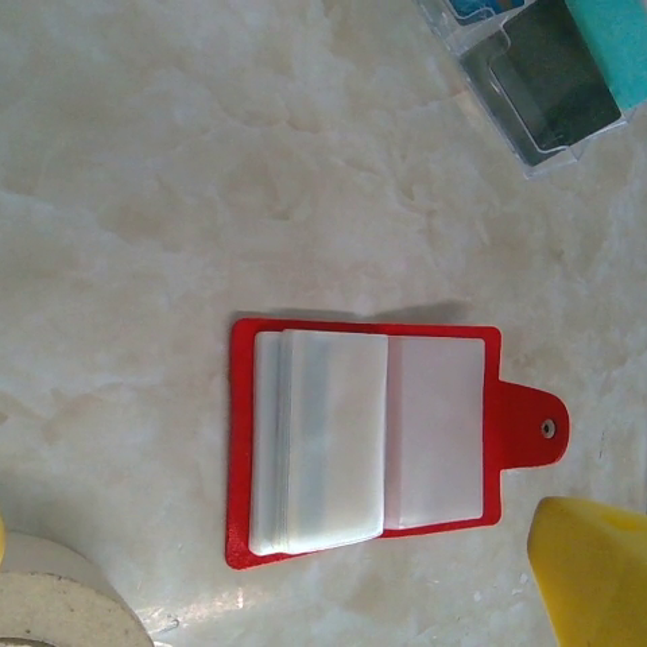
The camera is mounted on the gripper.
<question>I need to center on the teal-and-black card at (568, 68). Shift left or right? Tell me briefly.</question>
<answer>Easy: right.</answer>
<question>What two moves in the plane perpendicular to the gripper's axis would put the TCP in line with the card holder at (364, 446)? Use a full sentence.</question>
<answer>Move the gripper 2 inches to the right and 3 inches down.</answer>
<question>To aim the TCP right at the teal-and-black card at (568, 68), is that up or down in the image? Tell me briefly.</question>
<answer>Up, toward the teal-and-black card at (568, 68).</answer>
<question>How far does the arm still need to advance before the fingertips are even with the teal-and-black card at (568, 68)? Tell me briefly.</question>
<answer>It's 11 inches.</answer>
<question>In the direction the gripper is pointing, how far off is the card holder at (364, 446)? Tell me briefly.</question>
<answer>Estimated 5 inches.</answer>
